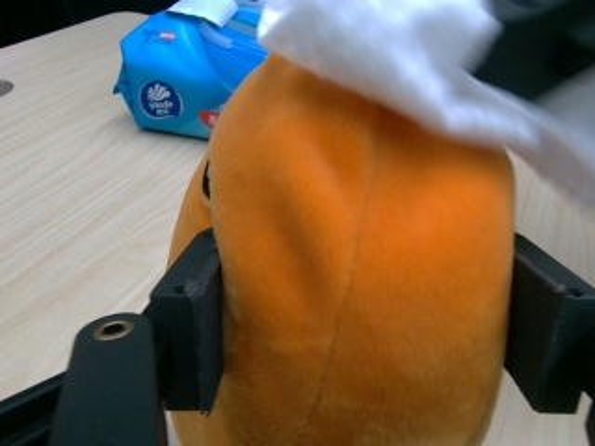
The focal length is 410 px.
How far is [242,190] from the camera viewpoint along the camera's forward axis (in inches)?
2.94

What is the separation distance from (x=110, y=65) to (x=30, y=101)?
91 millimetres

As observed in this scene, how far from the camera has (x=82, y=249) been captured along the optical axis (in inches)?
9.30

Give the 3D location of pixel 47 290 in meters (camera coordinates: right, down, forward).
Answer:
(-0.129, 0.035, 0.215)

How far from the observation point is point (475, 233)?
0.068m

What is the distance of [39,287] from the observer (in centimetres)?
21.7

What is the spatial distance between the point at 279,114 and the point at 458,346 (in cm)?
5.1

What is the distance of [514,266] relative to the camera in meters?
0.078

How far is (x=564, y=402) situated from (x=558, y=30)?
0.066 m

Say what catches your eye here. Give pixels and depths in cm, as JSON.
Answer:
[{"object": "orange toy", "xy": [363, 261], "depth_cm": 6.7}]

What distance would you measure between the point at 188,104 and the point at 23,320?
0.170 m

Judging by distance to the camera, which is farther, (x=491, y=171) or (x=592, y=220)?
(x=592, y=220)

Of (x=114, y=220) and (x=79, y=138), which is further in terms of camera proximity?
(x=79, y=138)

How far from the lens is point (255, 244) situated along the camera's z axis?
2.87 inches

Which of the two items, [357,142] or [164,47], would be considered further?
[164,47]

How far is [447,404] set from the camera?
0.230 feet

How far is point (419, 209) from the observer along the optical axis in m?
0.068

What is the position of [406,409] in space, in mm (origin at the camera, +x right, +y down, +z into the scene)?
(19, 33, 69)
